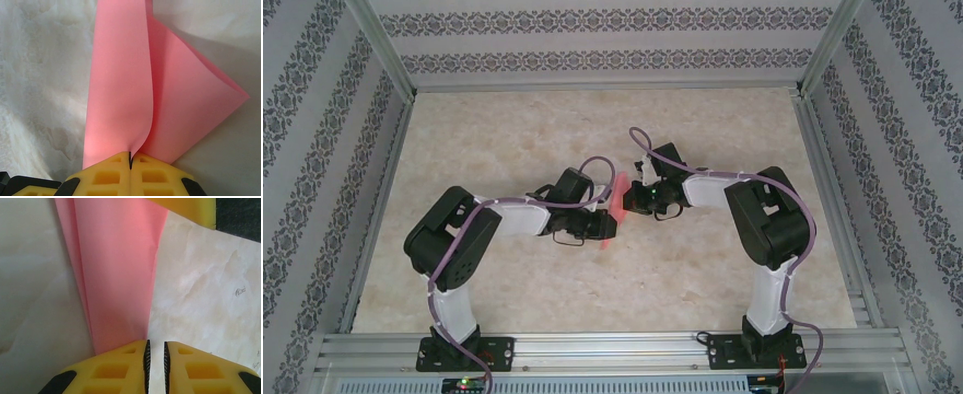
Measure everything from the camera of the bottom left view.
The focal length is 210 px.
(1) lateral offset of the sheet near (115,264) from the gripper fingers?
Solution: 1.7 cm to the left
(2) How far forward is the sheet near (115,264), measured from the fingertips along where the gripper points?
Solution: 0.7 cm
